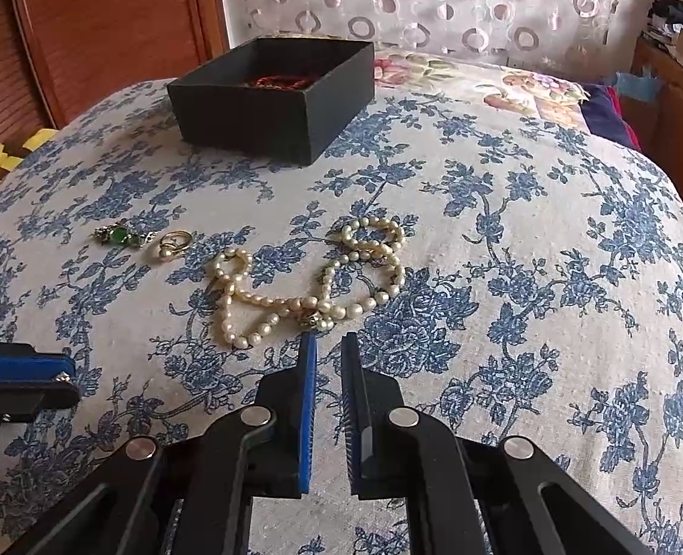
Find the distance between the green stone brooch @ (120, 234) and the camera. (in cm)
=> About 20.7 cm
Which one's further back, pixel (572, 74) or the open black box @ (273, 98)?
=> Pixel (572, 74)
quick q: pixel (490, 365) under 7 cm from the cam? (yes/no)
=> No
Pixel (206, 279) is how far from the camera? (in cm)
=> About 18.8 cm
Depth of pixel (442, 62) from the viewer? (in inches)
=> About 45.0 in
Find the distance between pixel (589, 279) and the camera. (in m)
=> About 0.175 m
